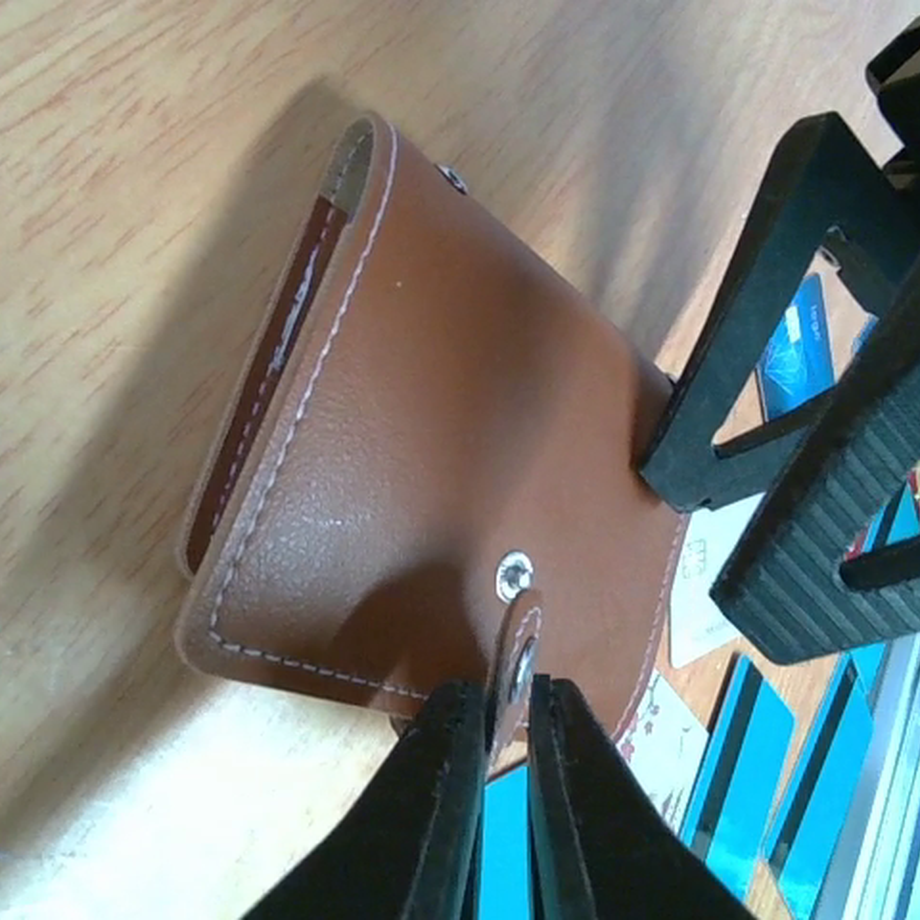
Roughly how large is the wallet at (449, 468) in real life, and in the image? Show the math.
Real size ≈ 7.5 cm
Edge pixels: (389, 712), (509, 232)
Size in pixels = √((509 − 389)² + (712 − 232)²) = 495 px
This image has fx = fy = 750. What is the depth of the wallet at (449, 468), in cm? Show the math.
Distance = focal length × real size / size in pixels = 750 × 7.5 / 495 = 11.4 cm
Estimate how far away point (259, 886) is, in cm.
10.9
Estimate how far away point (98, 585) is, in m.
0.092
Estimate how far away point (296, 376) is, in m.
0.091
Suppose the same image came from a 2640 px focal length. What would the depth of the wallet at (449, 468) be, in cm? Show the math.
Distance = focal length × real size / size in pixels = 2640 × 7.5 / 495 = 40.0 cm
